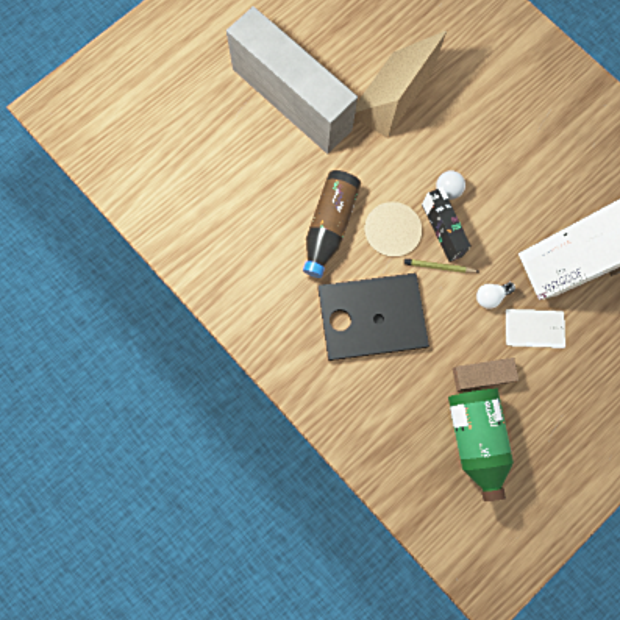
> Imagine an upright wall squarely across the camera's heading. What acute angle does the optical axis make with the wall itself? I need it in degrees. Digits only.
12
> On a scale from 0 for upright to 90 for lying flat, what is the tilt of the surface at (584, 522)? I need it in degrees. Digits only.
90
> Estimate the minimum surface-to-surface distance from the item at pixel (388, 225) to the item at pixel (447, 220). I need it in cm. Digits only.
1.3
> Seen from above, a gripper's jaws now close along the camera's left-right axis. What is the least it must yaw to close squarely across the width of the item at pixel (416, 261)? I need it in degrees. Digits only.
87
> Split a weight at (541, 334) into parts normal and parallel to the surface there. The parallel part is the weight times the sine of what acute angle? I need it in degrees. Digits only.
0
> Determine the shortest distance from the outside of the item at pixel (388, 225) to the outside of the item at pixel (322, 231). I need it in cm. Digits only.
2.8
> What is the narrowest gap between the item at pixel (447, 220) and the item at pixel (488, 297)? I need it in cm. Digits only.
5.4
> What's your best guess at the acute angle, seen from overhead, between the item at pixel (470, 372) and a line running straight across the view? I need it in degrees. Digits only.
9
